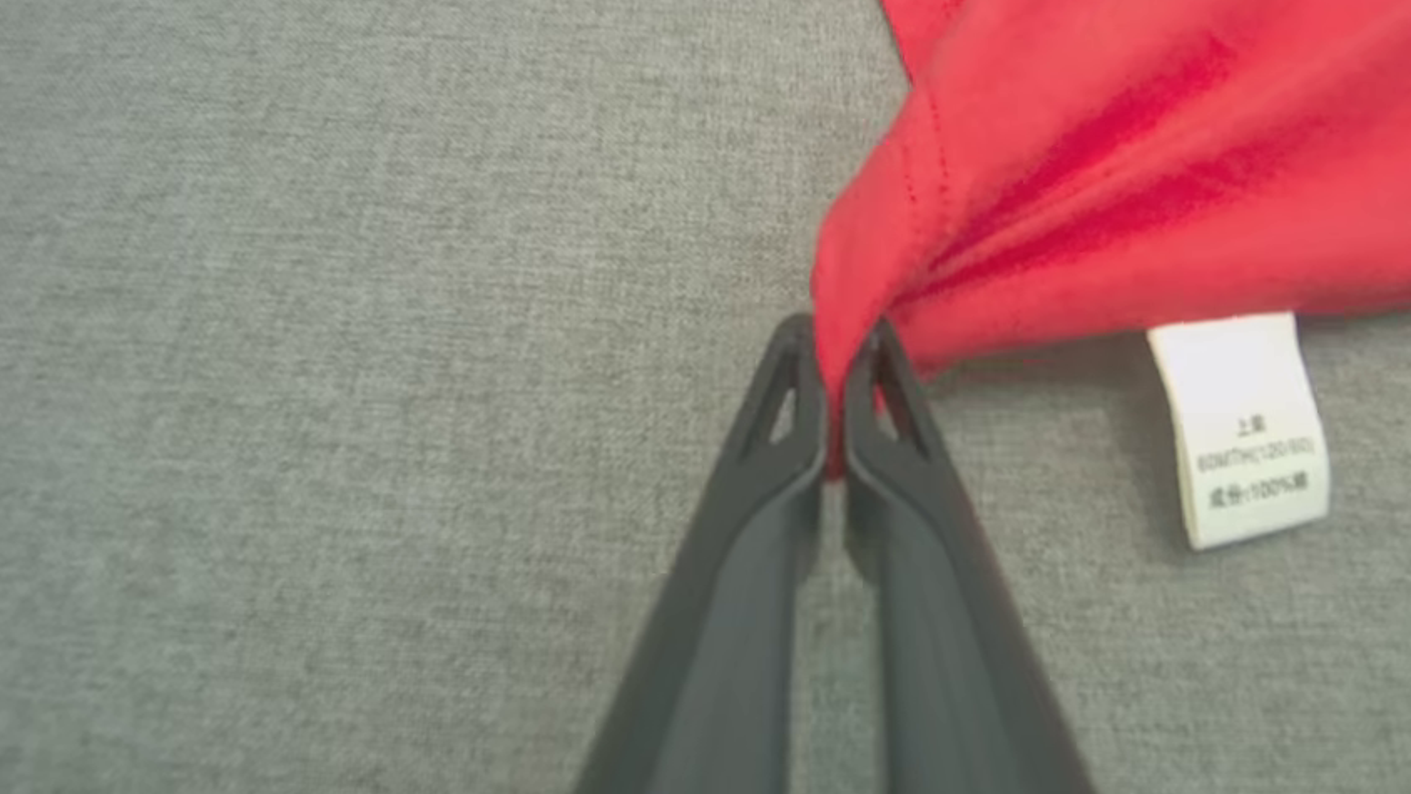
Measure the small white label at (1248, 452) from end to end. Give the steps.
Physical size ≈ 3.3 cm
Endpoints: (1223, 319), (1264, 533)
Size in the image = √((1264 - 1223)² + (533 - 319)²) = 218 px
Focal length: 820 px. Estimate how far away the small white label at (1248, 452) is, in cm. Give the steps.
Distance = focal length · physical size / size in the image = 820 · 3.3 / 218 = 12.4 cm
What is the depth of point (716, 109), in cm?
15.8
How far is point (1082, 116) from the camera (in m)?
0.148
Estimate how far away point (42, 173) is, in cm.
13.7
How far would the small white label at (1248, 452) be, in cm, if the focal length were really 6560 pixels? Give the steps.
Distance = focal length · physical size / size in the image = 6560 · 3.3 / 218 = 99.3 cm
